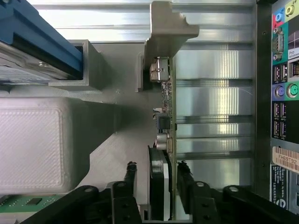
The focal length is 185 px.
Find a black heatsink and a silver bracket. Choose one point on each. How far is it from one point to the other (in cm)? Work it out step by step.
Black heatsink: pixel (159, 186), depth ≈ 11.3 cm
Silver bracket: pixel (167, 28), depth ≈ 7.0 cm
Offset across the image ≈ 7.7 cm
Depth offset = 11.3 − 7.0 = 4.3 cm
Total distance = √(offset across the image² + depth offset²) = √(7.7² + 4.3²) = 8.8 cm
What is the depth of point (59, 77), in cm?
14.3
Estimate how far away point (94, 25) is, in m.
0.19
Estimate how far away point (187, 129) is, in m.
0.20
